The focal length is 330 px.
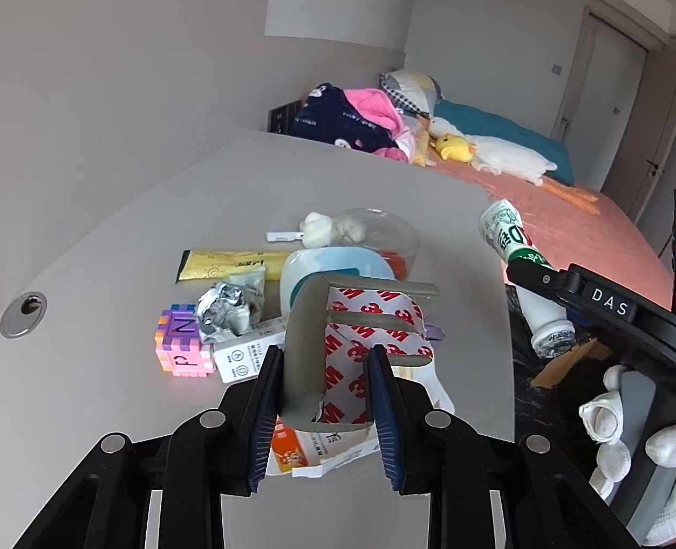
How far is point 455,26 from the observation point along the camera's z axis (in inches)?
86.85

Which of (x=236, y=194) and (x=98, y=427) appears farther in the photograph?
(x=236, y=194)

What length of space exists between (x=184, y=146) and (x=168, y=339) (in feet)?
1.268

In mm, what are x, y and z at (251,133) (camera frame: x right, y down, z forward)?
(-184, -303, 652)

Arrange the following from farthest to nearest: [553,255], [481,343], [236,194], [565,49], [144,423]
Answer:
[565,49]
[553,255]
[236,194]
[481,343]
[144,423]

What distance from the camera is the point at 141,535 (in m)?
0.048

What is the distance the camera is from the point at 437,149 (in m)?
1.612

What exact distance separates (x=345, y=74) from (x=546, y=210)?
1103 millimetres

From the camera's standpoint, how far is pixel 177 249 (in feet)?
1.104

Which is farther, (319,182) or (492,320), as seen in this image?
(319,182)

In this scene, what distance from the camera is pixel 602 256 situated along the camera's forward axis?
1.129 meters

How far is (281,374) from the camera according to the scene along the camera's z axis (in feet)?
0.346

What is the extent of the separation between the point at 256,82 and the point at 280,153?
187mm

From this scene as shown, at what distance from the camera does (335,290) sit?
0.132 m

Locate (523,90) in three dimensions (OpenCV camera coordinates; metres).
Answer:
(1.731, -1.707, 2.394)

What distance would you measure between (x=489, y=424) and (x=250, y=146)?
59.1cm

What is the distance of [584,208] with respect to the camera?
1481 mm

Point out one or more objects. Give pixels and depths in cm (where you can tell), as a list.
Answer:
- round metal grommet (22,314)
- grey table (121,285): 28.2 cm
